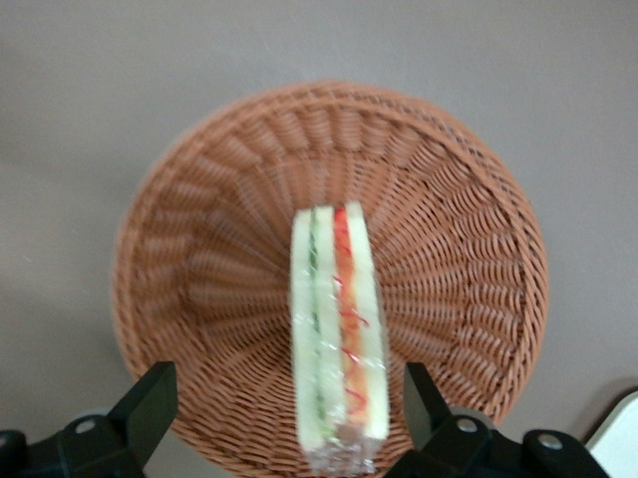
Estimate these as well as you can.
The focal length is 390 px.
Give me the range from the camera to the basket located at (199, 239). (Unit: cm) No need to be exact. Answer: It's about 29 centimetres away.
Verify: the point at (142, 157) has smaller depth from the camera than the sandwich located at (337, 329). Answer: nope
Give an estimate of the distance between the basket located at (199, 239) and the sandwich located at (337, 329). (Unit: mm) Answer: Around 139 millimetres, point to point.
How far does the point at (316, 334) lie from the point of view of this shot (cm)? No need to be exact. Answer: I'd estimate 21 centimetres.
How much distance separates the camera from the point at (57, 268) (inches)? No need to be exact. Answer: About 12 inches.
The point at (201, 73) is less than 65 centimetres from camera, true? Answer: yep
